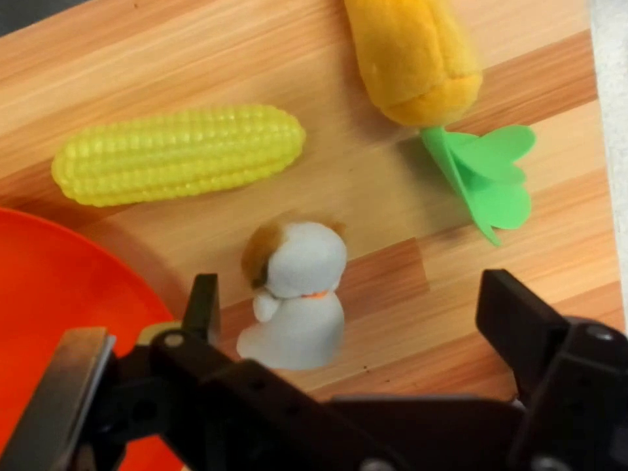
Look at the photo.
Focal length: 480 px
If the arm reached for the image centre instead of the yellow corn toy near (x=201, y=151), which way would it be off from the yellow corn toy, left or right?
right

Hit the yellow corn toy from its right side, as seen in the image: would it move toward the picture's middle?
no

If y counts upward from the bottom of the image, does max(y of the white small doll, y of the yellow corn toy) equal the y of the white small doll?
no

